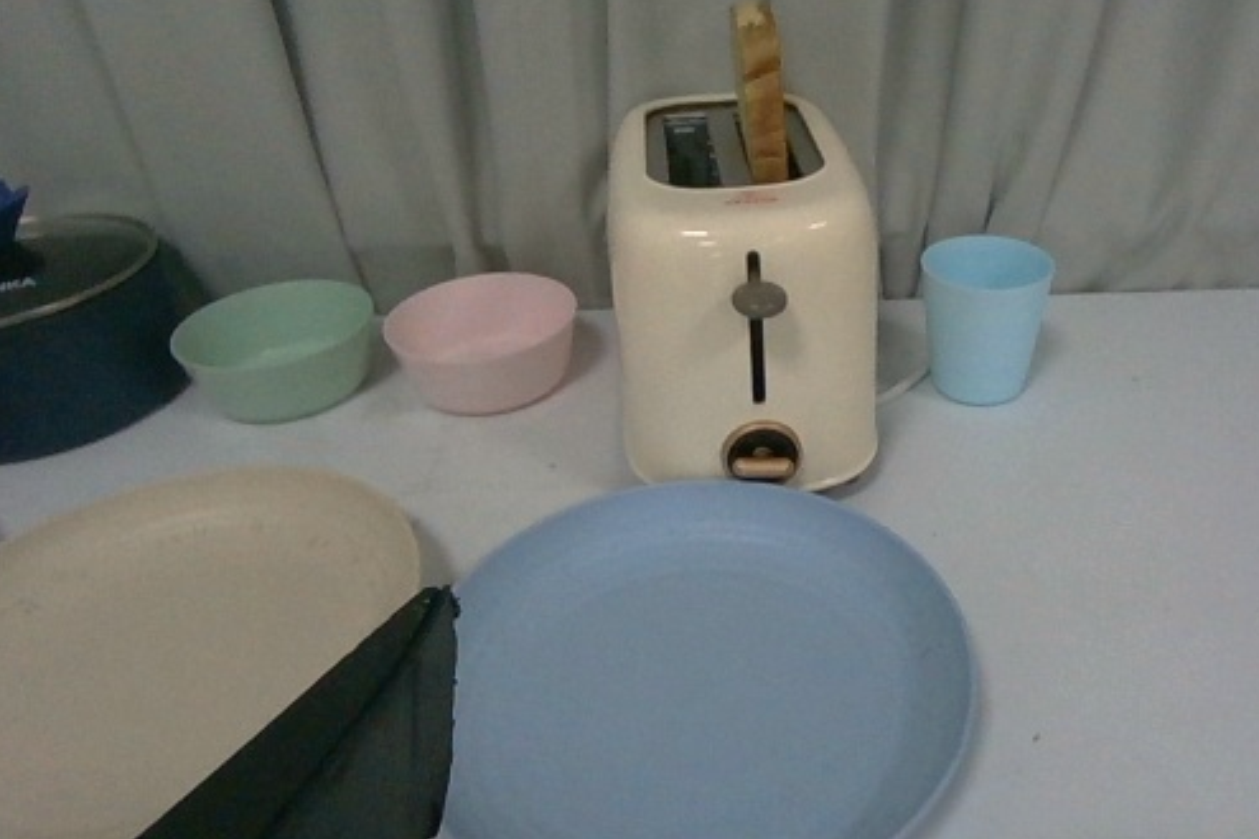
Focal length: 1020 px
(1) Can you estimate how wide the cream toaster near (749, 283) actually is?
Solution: ~0.127 metres
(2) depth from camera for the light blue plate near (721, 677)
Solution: ~0.430 metres
